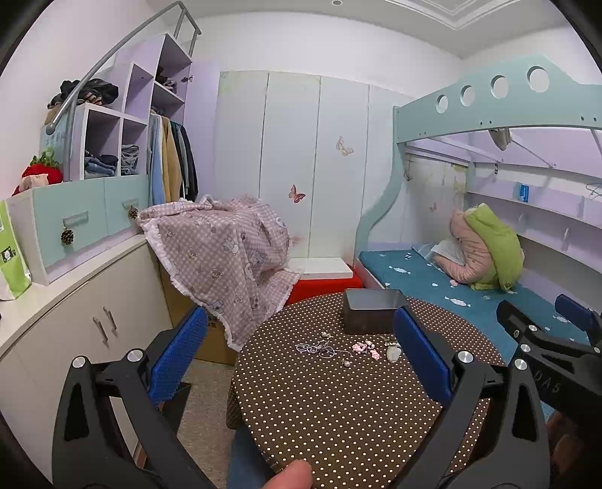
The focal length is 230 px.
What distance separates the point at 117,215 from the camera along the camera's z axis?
755 millimetres

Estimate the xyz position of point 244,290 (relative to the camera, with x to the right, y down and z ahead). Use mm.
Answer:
(-251, 211, 986)

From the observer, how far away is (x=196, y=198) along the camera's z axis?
150.2 cm

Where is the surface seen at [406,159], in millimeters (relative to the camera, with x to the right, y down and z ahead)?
(870, -681, 1678)

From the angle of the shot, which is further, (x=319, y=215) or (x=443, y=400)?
(x=319, y=215)

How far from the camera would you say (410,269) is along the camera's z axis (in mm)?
1530

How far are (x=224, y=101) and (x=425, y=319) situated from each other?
69.80 inches

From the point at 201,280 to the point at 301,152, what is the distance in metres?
1.132

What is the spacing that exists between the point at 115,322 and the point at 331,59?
2.126 metres

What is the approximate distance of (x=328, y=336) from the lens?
46.3 cm

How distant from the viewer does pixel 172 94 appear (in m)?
1.086

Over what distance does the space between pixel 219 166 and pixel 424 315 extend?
157.2 cm

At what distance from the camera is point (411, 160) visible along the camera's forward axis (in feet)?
5.526

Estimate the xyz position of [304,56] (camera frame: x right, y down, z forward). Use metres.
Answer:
(0.028, -1.453, 1.372)

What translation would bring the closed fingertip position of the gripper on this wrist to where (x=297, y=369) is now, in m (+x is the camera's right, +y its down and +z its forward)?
(-0.007, 0.192, 0.239)

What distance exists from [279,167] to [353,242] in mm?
823

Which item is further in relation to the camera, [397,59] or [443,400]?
[397,59]

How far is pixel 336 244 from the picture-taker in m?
1.830

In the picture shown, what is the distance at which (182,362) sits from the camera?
7.9cm

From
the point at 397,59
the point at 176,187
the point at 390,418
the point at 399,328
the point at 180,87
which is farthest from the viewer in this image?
the point at 397,59

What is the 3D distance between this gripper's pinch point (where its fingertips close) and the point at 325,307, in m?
0.476

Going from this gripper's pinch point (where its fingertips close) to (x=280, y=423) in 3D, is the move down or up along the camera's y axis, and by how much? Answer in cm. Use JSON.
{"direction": "down", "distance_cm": 22.3}

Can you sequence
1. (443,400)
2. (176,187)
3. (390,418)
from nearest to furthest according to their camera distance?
1. (443,400)
2. (390,418)
3. (176,187)

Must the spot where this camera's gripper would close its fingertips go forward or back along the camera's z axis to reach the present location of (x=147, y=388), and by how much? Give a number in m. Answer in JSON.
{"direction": "back", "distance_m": 0.078}

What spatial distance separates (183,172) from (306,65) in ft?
3.988

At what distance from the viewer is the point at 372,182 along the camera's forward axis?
1717mm

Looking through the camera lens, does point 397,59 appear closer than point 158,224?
No
